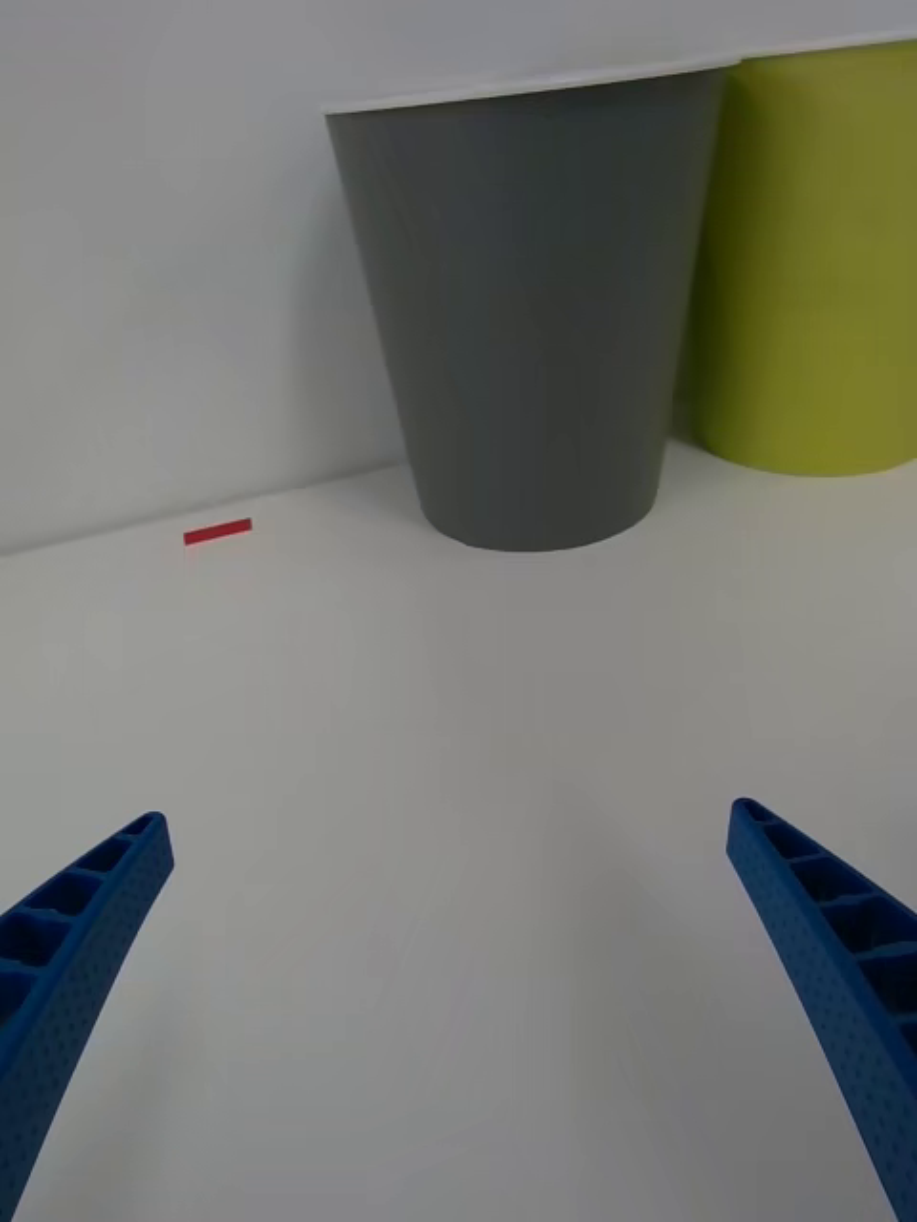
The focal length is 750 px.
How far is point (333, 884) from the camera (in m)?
0.266
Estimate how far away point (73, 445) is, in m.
0.486
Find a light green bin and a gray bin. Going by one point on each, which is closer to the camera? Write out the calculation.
Light green bin: pixel (812, 256), depth ≈ 40.8 cm
Gray bin: pixel (524, 316), depth ≈ 35.6 cm
Depths: 35.6 < 40.8
Answer: gray bin
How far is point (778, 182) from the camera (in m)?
0.397
